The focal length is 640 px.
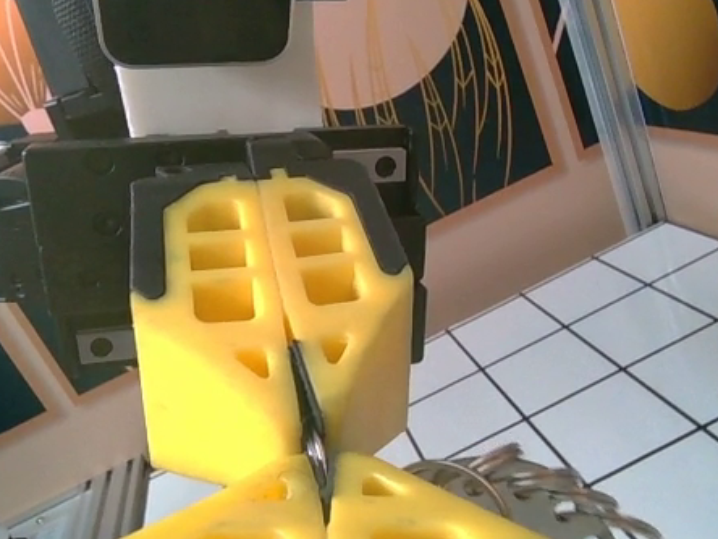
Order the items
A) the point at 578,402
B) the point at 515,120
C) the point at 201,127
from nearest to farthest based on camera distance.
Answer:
1. the point at 201,127
2. the point at 578,402
3. the point at 515,120

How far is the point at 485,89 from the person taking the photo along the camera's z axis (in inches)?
30.26

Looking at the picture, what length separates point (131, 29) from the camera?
0.14m

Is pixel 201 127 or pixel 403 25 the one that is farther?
pixel 403 25

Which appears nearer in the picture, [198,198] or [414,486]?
[414,486]

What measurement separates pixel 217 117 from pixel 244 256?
2.27 inches

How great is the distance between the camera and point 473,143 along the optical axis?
30.89 inches

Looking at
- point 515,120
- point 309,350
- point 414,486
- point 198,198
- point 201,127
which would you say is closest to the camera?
point 414,486

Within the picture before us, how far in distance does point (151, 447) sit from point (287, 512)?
4.8cm

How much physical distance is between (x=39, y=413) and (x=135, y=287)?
2.491 feet

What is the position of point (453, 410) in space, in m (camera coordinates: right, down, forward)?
(0.093, 0.140, 0.646)

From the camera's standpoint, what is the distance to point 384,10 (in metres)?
0.71

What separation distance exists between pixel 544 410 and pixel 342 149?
48.2 centimetres

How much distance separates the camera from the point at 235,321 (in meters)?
0.10

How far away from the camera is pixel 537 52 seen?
768 millimetres

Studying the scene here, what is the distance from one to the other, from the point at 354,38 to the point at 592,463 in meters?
0.50

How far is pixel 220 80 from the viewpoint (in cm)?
15.5

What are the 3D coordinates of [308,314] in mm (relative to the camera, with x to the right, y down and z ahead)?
(-9, 8, 107)

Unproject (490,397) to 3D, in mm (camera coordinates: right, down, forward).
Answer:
(129, 126, 641)

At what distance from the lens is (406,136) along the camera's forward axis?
17.9 cm

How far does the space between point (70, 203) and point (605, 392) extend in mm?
539

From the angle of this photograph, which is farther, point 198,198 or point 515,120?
point 515,120

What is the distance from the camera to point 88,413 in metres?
0.77
